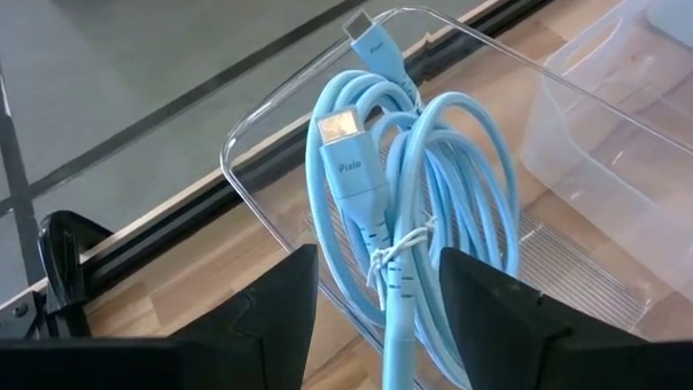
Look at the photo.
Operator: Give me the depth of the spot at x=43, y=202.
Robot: 142 centimeters
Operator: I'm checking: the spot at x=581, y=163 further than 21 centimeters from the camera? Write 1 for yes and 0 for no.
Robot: 1
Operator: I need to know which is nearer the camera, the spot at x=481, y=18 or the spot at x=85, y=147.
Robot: the spot at x=481, y=18
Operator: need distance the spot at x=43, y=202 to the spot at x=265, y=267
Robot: 160 centimeters
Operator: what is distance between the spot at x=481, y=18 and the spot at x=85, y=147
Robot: 168 centimeters
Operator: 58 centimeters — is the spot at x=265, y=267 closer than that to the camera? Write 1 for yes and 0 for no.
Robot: 1
